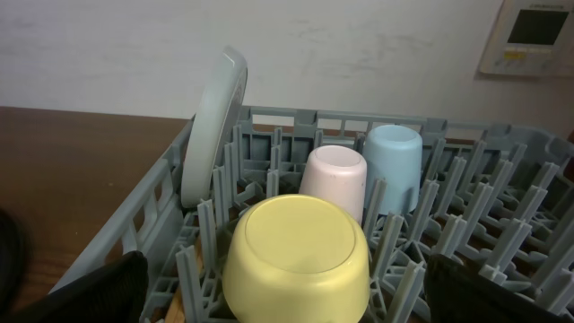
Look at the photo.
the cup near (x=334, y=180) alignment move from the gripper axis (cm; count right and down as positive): [4.4, 5.7]
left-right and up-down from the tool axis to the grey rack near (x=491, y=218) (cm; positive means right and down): [26.0, 14.7]
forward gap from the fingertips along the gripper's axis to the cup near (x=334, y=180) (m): 0.164
